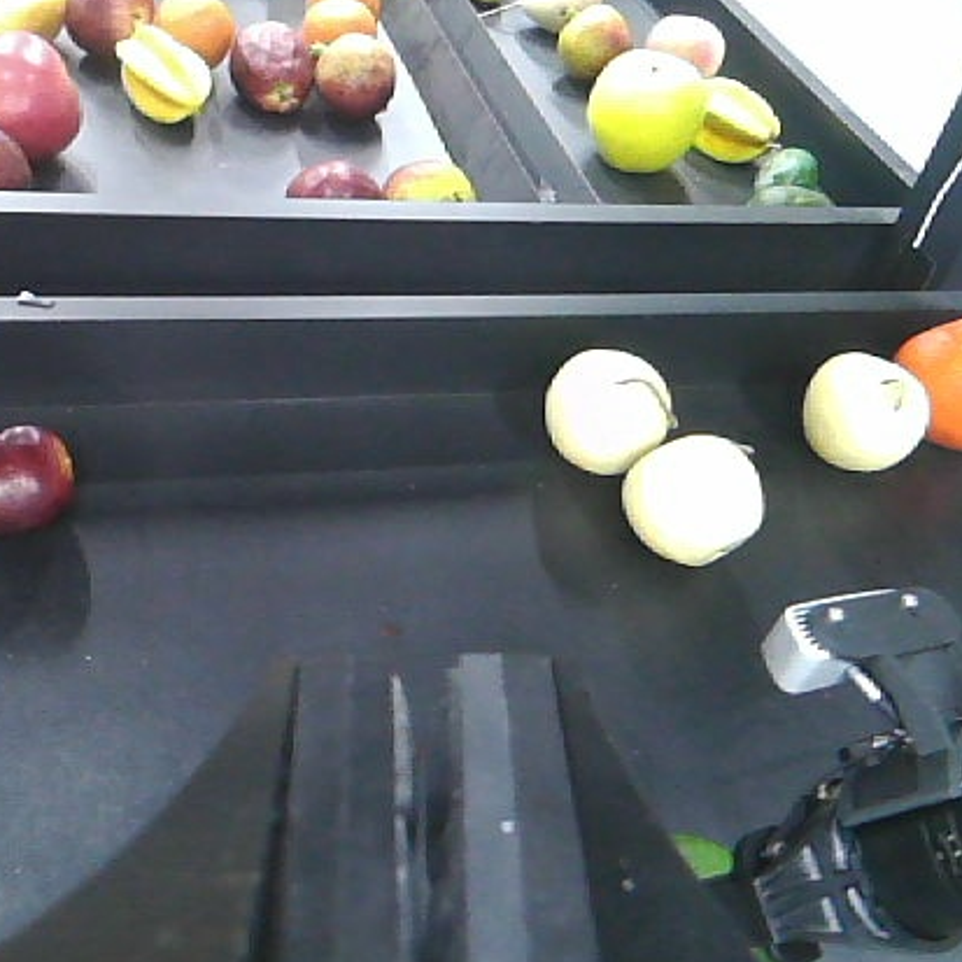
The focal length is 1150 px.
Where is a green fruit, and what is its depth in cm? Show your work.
Location: (781, 166)
Edges: (758, 167), (818, 167)
Span in the image = 818 - 758 = 60 px
Physical span ≈ 5.4 cm
Distance = focal length · physical span / span in the image = 1150 · 5.4 / 60 = 103.5 cm
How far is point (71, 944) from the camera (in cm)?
7.2
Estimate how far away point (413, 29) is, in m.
1.228
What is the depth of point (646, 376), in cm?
76.4
